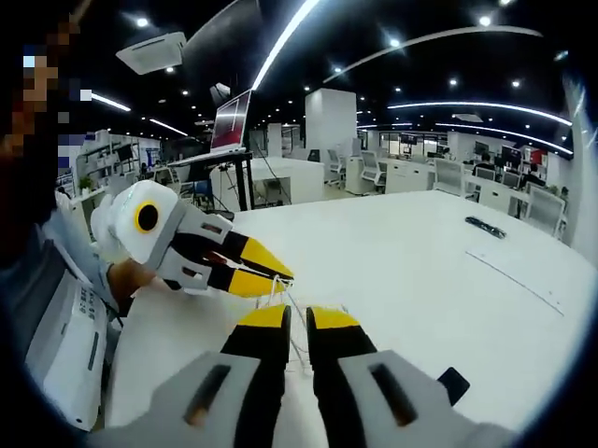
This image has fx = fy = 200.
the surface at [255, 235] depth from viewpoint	41 centimeters
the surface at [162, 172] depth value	459 centimeters
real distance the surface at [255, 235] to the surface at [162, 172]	586 centimeters
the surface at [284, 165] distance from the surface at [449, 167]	191 centimeters
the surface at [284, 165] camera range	211 centimeters
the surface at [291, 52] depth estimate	261 centimeters
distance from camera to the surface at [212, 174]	182 centimeters
